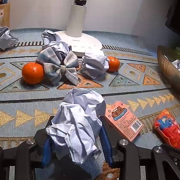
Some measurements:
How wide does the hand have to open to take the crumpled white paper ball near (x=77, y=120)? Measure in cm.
4.3 cm

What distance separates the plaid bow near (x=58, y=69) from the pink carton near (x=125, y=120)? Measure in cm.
13.0 cm

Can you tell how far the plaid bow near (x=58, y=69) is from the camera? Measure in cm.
19.7 cm

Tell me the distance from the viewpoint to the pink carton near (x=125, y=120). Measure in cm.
15.0 cm

